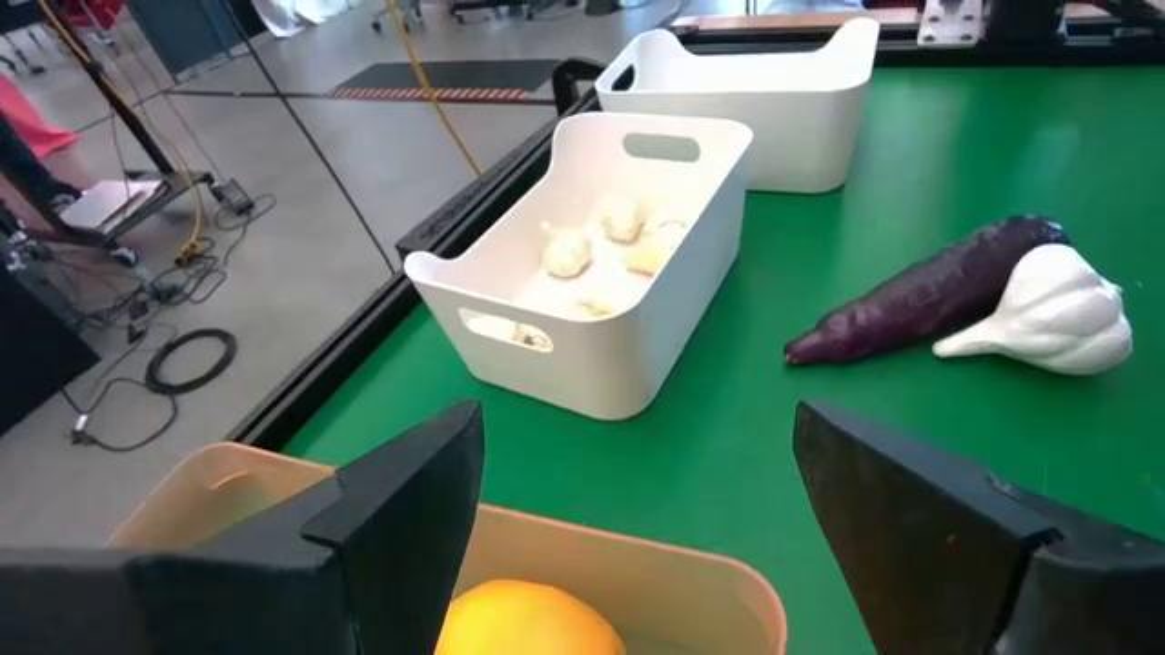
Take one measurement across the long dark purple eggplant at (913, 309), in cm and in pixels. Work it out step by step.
True span ~ 14.6 cm
Opposite edges: (814, 363), (1062, 230)
Span in pixels = sqrt((1062 - 814)**2 + (363 - 230)**2) = 281 px
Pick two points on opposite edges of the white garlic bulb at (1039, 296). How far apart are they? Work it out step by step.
True span ~ 5.6 cm
Opposite edges: (1030, 363), (1047, 246)
Span in pixels = sqrt((1047 - 1030)**2 + (363 - 246)**2) = 118 px
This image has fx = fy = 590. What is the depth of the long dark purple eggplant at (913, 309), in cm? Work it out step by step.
Distance from the camera = focal length * true span / span in pixels = 590 * 14.6 / 281 = 30.7 cm
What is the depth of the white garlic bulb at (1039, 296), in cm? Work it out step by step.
Distance from the camera = focal length * true span / span in pixels = 590 * 5.6 / 118 = 28.0 cm
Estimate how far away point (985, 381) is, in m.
0.297
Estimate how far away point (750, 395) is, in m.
0.317
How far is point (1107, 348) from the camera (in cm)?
26.4
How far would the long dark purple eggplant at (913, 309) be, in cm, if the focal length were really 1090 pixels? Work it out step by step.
Distance from the camera = focal length * true span / span in pixels = 1090 * 14.6 / 281 = 56.6 cm
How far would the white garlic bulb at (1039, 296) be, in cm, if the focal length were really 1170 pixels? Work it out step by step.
Distance from the camera = focal length * true span / span in pixels = 1170 * 5.6 / 118 = 55.5 cm
